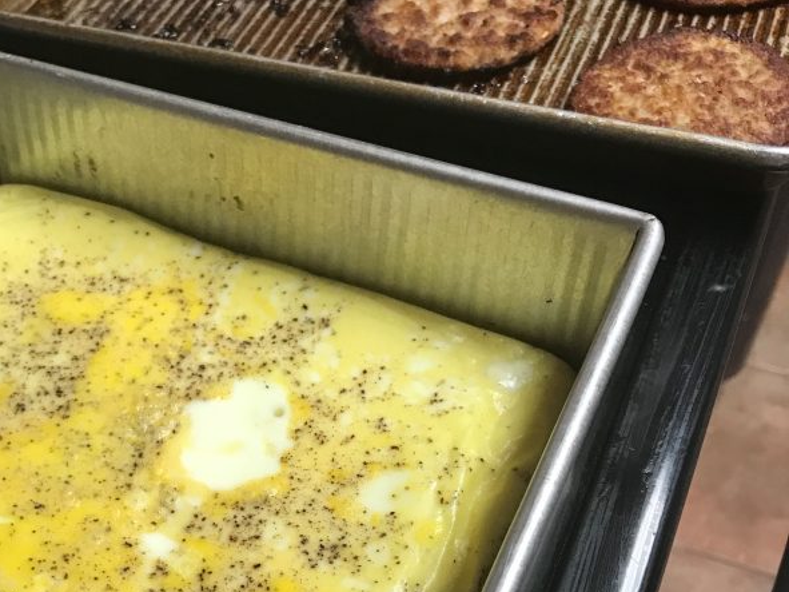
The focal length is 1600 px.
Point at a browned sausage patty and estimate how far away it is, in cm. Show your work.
Pixel: (454, 15)
Opposite edges: (347, 18), (564, 10)
Apparent size = sqrt((564 - 347)^2 + (18 - 10)^2) = 217 px
True size ≈ 8.3 cm
Depth = focal length * true size / apparent size = 1600 * 8.3 / 217 = 61.2 cm
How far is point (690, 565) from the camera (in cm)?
71.3
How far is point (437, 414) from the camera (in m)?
0.491
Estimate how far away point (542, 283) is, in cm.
49.6
